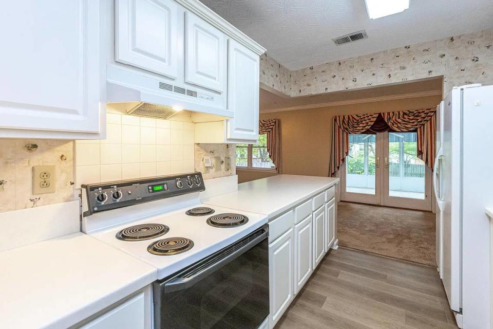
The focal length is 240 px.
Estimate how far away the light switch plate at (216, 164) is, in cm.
210.2
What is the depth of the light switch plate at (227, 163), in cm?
222.9
